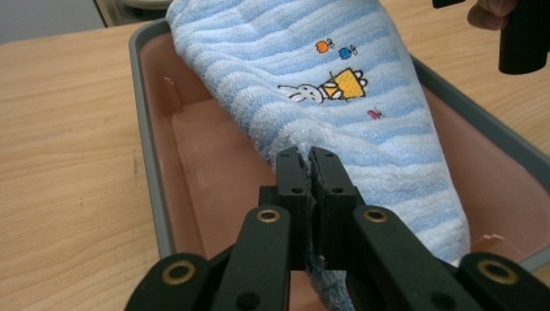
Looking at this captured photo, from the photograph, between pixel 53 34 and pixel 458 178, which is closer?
pixel 458 178

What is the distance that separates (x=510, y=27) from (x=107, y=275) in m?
0.31

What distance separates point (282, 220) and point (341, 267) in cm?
2.7

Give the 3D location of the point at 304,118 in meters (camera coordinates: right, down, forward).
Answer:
(0.014, -0.018, 0.138)

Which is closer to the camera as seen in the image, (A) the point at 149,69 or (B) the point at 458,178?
(B) the point at 458,178

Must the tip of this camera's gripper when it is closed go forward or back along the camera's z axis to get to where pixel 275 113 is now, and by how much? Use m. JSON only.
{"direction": "forward", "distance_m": 0.020}

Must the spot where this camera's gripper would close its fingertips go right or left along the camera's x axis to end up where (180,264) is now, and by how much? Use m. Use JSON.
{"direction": "left", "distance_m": 0.029}

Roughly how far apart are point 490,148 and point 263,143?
13.8cm

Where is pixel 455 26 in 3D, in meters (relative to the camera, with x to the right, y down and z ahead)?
(0.285, -0.204, 0.440)

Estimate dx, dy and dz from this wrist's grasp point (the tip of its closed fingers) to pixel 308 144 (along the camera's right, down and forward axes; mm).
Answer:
(5, -13, 15)

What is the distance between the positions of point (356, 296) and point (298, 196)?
3.0cm

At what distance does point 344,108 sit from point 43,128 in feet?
0.95

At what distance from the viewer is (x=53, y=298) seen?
180 mm

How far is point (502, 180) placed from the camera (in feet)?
0.54

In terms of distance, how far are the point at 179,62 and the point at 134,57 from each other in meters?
0.07

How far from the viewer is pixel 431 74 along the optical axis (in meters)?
0.20

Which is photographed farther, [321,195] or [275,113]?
[275,113]

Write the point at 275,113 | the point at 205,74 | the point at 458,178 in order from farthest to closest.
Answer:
1. the point at 458,178
2. the point at 205,74
3. the point at 275,113

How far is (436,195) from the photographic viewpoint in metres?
0.15

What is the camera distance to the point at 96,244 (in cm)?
20.3

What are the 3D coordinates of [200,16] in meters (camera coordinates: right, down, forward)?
(-0.055, -0.102, 0.204)

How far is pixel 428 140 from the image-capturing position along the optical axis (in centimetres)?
16.3

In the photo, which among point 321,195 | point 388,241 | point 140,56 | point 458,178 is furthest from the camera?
point 140,56

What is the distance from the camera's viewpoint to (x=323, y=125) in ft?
0.51

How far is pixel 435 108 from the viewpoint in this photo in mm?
197

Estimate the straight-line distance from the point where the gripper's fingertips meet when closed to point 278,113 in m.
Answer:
0.04

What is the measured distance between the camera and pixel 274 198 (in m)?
0.09
